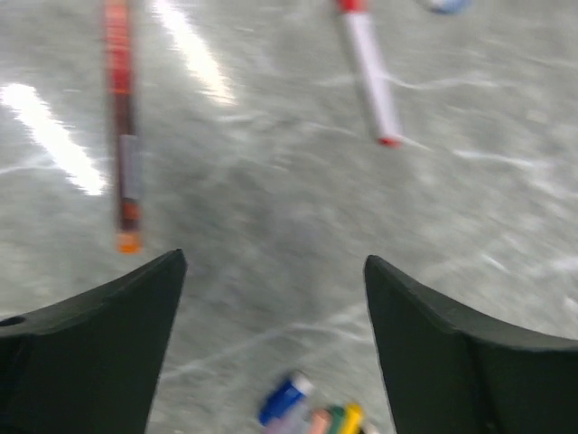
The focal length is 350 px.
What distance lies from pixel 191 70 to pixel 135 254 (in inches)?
3.81

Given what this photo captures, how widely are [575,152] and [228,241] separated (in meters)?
0.257

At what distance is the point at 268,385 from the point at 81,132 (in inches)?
7.29

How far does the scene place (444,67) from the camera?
0.675ft

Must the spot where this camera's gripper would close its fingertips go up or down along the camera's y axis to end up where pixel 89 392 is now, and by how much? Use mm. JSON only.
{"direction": "down", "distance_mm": 23}

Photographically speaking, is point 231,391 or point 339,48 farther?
point 231,391

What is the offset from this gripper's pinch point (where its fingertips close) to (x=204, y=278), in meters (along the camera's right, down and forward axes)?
(-0.041, 0.016, 0.050)

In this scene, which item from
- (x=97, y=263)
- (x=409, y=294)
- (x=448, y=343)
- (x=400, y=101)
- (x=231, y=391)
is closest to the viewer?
(x=448, y=343)

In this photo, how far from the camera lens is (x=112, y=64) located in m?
0.158

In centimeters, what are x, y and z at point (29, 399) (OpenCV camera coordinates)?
(-4.8, 3.3, 6.5)

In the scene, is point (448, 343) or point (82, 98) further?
point (82, 98)

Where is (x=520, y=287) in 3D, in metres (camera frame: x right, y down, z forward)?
(0.185, 0.054, 0.277)

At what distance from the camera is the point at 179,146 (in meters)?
0.176

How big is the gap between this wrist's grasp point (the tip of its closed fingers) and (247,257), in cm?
5.6

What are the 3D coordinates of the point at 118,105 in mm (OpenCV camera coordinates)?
(-79, -53, 163)

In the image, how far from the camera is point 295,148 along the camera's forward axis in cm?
19.3

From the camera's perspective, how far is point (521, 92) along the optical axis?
0.741ft

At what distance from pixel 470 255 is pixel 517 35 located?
0.471ft

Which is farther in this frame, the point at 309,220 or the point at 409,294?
the point at 309,220

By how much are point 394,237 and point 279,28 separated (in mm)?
140

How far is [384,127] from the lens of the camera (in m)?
0.197

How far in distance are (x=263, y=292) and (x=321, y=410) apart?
0.350 feet

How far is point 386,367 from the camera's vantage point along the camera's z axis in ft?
0.391

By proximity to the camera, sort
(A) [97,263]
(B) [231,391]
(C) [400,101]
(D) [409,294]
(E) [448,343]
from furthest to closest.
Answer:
1. (B) [231,391]
2. (C) [400,101]
3. (A) [97,263]
4. (D) [409,294]
5. (E) [448,343]

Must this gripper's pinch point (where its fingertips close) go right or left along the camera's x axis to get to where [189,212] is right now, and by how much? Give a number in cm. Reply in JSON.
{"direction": "left", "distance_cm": 4.6}

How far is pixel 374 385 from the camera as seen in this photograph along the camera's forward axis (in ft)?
0.855

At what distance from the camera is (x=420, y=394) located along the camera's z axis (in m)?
0.090
